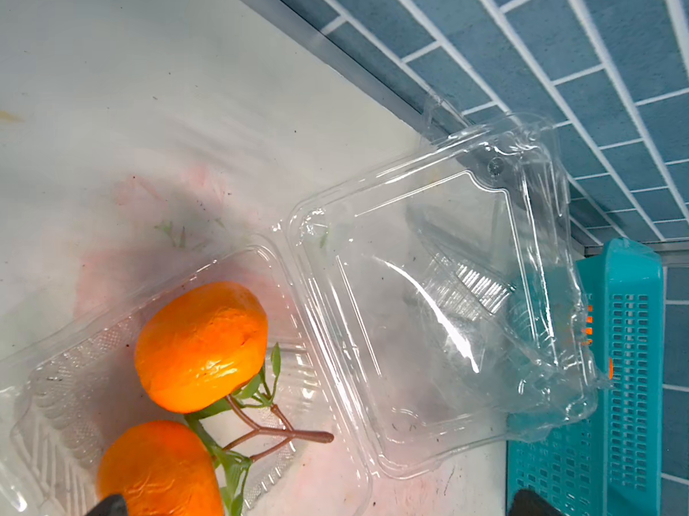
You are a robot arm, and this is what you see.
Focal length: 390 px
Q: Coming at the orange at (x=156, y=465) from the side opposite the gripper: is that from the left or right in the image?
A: left
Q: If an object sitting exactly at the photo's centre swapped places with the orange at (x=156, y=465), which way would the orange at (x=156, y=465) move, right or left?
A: right
